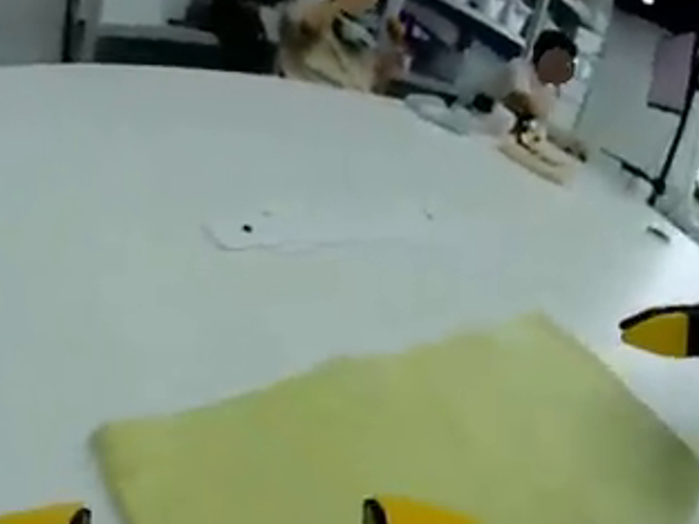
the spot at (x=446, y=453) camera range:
22.2 centimetres
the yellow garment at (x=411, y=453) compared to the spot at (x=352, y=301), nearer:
the yellow garment at (x=411, y=453)
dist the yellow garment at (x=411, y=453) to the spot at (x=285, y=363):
8.1 centimetres
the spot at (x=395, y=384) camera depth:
25.5 centimetres
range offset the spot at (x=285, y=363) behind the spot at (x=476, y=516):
5.0 centimetres
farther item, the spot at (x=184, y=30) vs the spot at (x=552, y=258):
the spot at (x=184, y=30)
